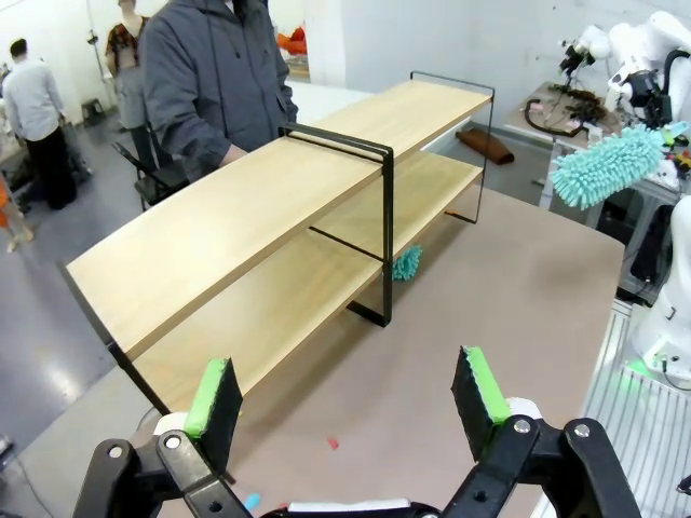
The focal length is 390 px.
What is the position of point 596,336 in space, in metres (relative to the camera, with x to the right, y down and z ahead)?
(0.511, 0.146, 0.675)

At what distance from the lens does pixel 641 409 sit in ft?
2.171

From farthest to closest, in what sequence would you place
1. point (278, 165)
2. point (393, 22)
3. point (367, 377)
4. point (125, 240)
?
point (393, 22)
point (367, 377)
point (278, 165)
point (125, 240)

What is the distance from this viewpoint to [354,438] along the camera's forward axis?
572mm

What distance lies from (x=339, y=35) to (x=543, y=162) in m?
2.090

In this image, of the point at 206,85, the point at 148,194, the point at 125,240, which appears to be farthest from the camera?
the point at 148,194

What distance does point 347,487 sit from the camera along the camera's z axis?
51.1cm

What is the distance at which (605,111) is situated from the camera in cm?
191.8

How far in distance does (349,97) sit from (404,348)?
1440mm

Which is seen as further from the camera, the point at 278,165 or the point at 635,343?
the point at 635,343

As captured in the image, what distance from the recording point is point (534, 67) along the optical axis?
2.823 m

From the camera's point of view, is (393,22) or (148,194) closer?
(148,194)

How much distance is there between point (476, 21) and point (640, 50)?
9.177ft

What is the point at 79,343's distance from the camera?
5.876 ft

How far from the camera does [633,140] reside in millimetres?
589

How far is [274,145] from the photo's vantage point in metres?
0.574

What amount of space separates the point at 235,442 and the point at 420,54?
2.538 meters

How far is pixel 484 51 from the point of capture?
2.998 metres

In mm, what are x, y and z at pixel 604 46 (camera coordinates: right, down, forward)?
(1175, -989, 1299)

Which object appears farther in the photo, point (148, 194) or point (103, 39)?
point (103, 39)

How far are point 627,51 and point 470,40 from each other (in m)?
2.692

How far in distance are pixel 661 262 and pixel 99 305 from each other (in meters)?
2.422

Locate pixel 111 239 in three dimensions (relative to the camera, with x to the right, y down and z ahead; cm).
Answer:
(-29.0, -3.2, 42.7)
